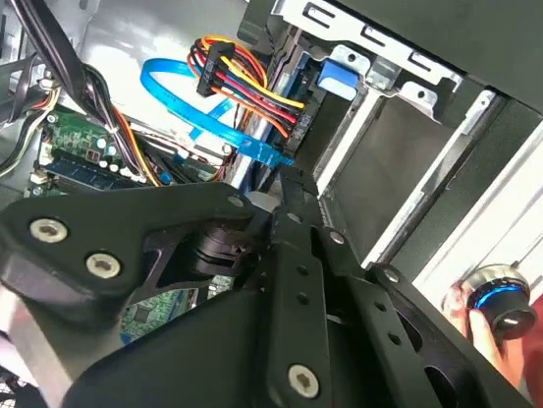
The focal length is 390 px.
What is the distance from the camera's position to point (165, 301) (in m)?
0.41

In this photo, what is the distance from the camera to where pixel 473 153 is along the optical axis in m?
0.17

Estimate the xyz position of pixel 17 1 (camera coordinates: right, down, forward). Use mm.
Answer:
(-117, -93, 177)

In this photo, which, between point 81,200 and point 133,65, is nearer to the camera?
point 81,200

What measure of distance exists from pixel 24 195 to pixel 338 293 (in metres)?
0.36

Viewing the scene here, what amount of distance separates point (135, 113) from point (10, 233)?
11.37 inches

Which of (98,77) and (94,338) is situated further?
(98,77)

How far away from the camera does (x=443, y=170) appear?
0.18 metres

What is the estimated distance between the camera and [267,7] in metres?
0.15

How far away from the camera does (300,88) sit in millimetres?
180

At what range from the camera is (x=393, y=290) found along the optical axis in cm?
11.1

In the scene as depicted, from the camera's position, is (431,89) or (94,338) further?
(431,89)

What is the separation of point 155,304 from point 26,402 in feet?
0.45

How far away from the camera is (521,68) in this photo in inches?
6.11

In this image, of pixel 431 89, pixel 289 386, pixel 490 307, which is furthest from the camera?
pixel 490 307

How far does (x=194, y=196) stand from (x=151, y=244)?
0.02 m

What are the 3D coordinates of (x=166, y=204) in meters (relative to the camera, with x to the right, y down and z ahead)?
(-0.026, 0.000, 0.095)

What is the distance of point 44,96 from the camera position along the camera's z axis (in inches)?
11.23

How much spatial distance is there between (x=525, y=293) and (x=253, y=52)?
0.36 m

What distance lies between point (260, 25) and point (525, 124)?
11.8 centimetres

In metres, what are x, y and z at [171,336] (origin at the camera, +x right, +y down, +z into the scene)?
(-0.018, 0.023, 0.068)

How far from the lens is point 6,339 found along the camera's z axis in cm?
7.4

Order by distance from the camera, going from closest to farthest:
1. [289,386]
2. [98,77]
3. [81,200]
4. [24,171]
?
[289,386] < [81,200] < [98,77] < [24,171]
